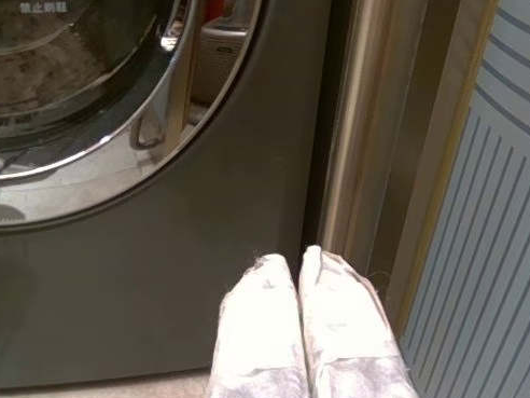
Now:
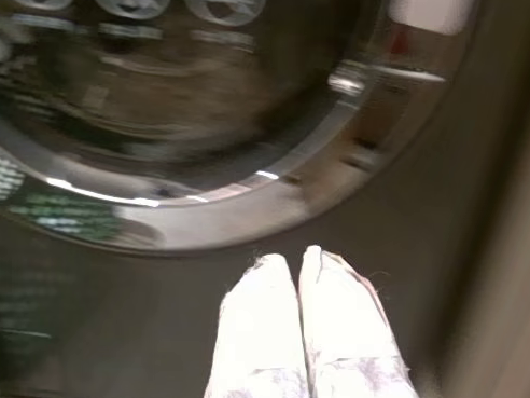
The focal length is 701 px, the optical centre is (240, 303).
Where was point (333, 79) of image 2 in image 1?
[163, 41]
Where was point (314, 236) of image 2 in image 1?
[164, 197]
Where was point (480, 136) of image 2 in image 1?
[297, 84]
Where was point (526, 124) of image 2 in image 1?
[336, 71]
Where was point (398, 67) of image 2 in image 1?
[222, 28]
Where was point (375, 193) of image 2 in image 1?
[212, 147]
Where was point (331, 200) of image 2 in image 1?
[173, 157]
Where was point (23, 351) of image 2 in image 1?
out of view
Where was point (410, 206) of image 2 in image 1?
[247, 156]
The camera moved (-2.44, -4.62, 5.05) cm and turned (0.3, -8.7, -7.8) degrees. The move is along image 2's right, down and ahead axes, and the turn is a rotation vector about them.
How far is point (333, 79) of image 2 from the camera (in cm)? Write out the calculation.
Match in image 1: (163, 41)
Lens distortion: small
Without the rotation = (163, 41) rotated by (-0.3, 8.7, 7.8) degrees = (305, 45)
Disparity in y = 45 - 79 = -34 px
Pixels from centre = 45 - 303 = -258 px
Depth = (focal length * move down - pixels from centre * move ahead) / disparity = (701 * (-4.62) - (-258) * 5.05) / (-34) = (-3238.62 - (-1302.9)) / (-34) = -1935.72 / (-34) = 56.9 cm
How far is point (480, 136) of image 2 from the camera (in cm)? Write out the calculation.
Match in image 1: (297, 84)
Lens distortion: small
Without the rotation = (297, 84) rotated by (-0.3, 8.7, 7.8) degrees = (436, 99)
Disparity in x = 436 - 480 = -44 px
Pixels from centre = 436 - 240 = 196 px
Depth = (focal length * move right - pixels from centre * move ahead) / disparity = (701 * (-2.44) - 196 * 5.05) / (-44) = (-1710.44 - 989.8) / (-44) = -2700.24 / (-44) = 61.4 cm
